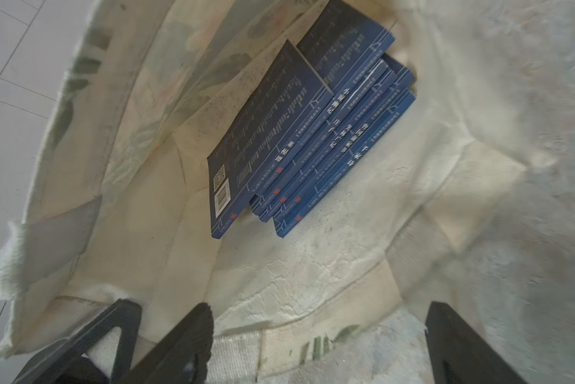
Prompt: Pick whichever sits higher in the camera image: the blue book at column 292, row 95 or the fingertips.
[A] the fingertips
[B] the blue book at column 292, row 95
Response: B

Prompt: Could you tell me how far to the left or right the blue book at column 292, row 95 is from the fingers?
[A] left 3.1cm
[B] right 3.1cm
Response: A

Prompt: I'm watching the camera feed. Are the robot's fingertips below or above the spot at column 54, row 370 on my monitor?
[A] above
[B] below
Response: A

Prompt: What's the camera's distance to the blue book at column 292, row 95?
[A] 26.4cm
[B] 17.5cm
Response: A

